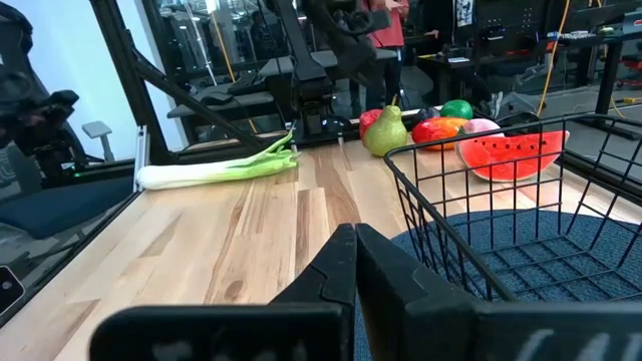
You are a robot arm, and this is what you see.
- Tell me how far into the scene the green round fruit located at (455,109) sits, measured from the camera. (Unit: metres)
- I'd estimate 0.675 metres.
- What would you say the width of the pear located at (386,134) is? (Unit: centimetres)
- Maybe 8.1 centimetres.
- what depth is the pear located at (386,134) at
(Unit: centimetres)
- Estimated at 59.9 centimetres.
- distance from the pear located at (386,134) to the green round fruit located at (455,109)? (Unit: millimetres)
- Roughly 187 millimetres.
